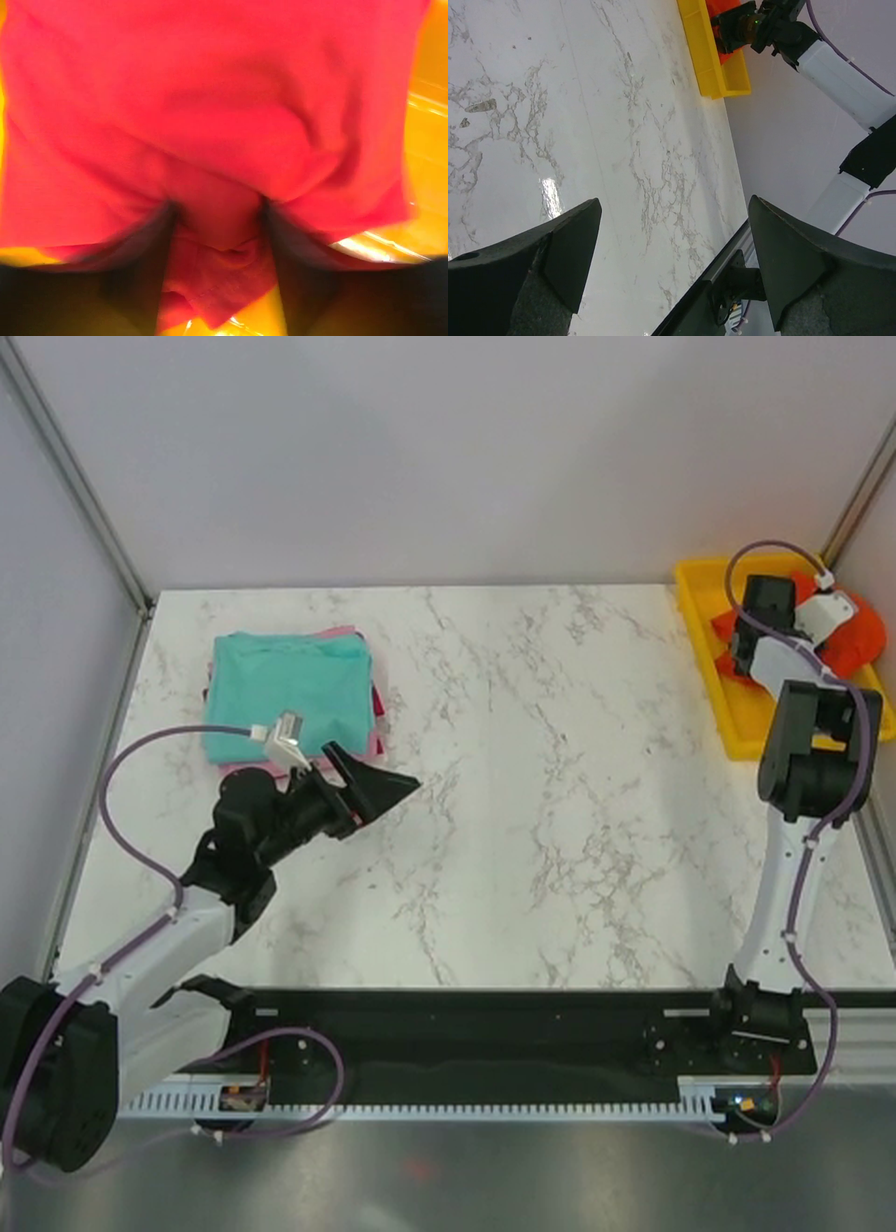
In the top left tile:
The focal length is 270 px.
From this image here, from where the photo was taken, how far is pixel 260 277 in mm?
143

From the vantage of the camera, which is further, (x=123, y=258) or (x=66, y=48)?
(x=66, y=48)

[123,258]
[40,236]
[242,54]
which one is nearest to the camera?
[123,258]

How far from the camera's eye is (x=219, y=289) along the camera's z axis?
0.142 meters

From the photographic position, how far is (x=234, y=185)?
132 millimetres

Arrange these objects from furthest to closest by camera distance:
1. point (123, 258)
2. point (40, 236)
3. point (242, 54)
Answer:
point (40, 236), point (242, 54), point (123, 258)

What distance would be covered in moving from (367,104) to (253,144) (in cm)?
6.0

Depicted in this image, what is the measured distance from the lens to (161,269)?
121 millimetres

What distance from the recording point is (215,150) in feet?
0.416

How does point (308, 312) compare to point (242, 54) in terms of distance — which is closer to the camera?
point (308, 312)

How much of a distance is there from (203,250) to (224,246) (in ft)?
0.038

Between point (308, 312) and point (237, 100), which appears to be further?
point (237, 100)

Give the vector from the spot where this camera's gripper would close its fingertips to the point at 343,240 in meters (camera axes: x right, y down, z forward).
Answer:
(0.068, 0.019, 0.001)

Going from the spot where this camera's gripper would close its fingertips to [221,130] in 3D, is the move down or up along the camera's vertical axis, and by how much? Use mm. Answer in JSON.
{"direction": "up", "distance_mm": 38}

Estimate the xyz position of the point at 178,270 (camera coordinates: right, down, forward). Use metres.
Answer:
(-0.022, 0.051, 0.137)

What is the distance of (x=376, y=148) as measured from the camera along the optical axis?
0.448 ft

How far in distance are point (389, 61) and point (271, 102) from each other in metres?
0.063

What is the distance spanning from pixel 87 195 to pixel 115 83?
0.186 ft

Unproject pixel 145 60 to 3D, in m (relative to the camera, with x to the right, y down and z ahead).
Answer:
(-0.035, -0.049, 0.124)

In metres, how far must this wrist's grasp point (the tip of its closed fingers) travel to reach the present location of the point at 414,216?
0.108

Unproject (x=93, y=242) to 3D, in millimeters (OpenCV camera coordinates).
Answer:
(-67, 38, 140)

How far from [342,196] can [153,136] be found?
96 millimetres

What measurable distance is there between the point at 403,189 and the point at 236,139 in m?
0.099

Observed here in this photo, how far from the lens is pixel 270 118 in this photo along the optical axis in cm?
12.9

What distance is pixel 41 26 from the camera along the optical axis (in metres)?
0.133

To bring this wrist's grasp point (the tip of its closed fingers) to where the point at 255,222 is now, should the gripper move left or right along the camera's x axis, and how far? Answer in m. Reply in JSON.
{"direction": "right", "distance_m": 0.018}

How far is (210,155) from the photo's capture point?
128 millimetres
